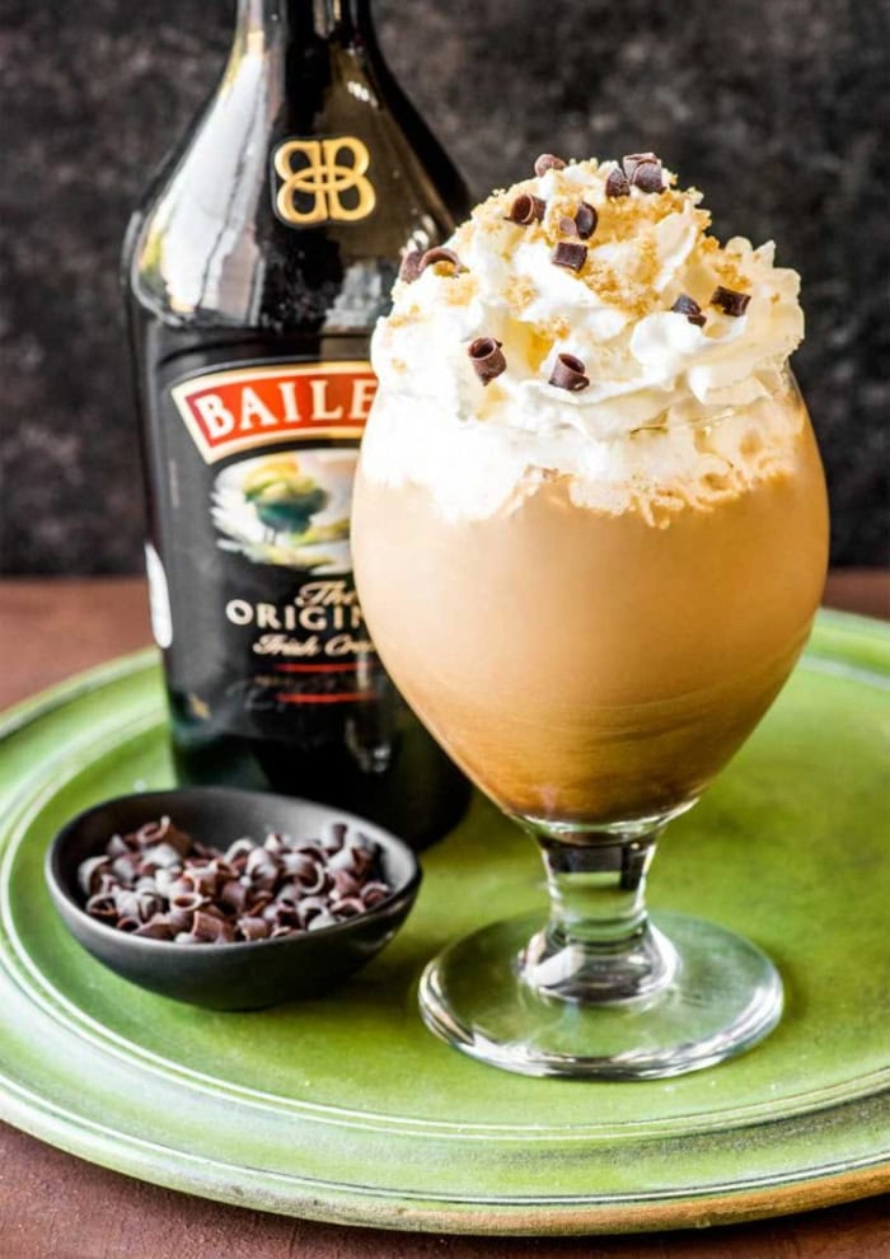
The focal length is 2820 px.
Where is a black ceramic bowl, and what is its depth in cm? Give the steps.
Position in the image: (229, 960)
Edges: (46, 874), (399, 925)
Size in the image = sqrt((399 - 46)^2 + (925 - 874)^2) = 357 px
True size ≈ 7.9 cm
Distance from the camera = focal length * true size / size in the image = 2820 * 7.9 / 357 = 62.4 cm
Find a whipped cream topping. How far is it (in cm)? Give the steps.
Position in the image: (622, 343)
Edges: (382, 382), (801, 332)
Size in the image = sqrt((801 - 382)^2 + (382 - 332)^2) = 422 px
True size ≈ 8.6 cm
Distance from the camera = focal length * true size / size in the image = 2820 * 8.6 / 422 = 57.5 cm
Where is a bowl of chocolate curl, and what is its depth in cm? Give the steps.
Position in the image: (229, 892)
Edges: (48, 881), (412, 902)
Size in the image = sqrt((412 - 48)^2 + (902 - 881)^2) = 365 px
True size ≈ 8.4 cm
Distance from the camera = focal length * true size / size in the image = 2820 * 8.4 / 365 = 64.9 cm
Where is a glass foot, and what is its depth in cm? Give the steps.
Position in the image: (590, 1023)
Edges: (422, 1005), (781, 1002)
Size in the image = sqrt((781 - 422)^2 + (1005 - 1002)^2) = 359 px
True size ≈ 8.0 cm
Distance from the camera = focal length * true size / size in the image = 2820 * 8.0 / 359 = 62.8 cm
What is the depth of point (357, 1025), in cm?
62.2
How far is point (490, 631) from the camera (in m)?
0.585
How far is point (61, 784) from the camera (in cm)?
74.9
